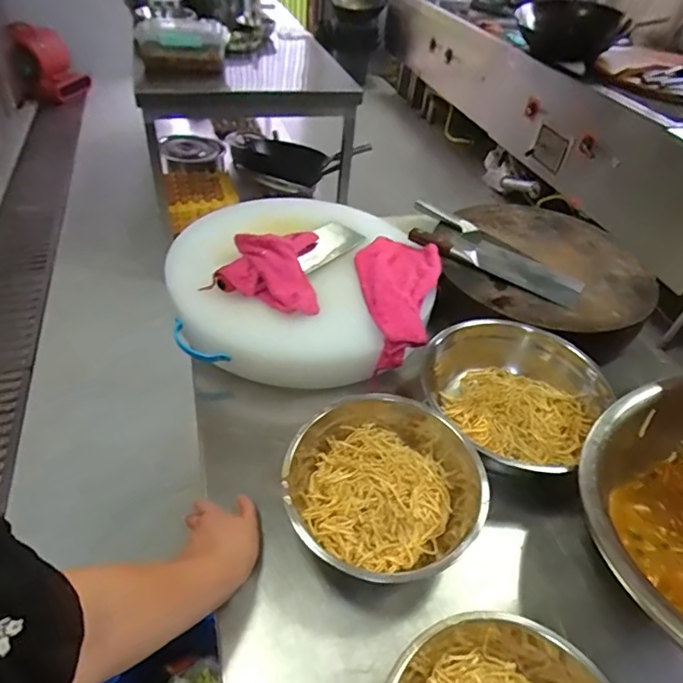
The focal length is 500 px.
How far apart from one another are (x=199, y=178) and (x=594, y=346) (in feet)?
5.43

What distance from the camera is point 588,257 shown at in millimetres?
943

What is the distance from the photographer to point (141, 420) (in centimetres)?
163.9

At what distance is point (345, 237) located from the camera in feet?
3.12

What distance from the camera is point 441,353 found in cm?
75.7

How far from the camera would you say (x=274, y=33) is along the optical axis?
216.5 cm

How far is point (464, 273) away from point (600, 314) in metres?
0.23

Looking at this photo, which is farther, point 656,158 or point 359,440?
point 656,158

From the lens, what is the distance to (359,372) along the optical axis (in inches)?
31.05

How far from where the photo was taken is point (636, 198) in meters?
2.02

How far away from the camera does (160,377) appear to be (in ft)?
5.34

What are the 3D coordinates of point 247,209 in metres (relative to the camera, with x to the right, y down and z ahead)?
(-0.178, -0.250, 0.942)

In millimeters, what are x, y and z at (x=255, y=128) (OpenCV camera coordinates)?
(-459, -1130, 2646)

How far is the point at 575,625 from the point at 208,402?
21.50 inches

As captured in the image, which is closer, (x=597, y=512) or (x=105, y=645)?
(x=105, y=645)

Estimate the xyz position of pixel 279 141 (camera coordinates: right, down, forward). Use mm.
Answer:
(-289, -928, 2318)

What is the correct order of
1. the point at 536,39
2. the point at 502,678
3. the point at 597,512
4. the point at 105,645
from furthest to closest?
the point at 536,39 > the point at 597,512 > the point at 502,678 > the point at 105,645

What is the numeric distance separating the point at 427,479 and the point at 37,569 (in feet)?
1.50

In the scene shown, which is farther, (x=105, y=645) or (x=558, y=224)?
(x=558, y=224)

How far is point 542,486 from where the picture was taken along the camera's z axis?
673mm

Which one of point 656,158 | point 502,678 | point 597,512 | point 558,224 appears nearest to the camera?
point 502,678

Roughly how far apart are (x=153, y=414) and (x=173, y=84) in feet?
3.59

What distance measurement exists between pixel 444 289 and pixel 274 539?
0.49m
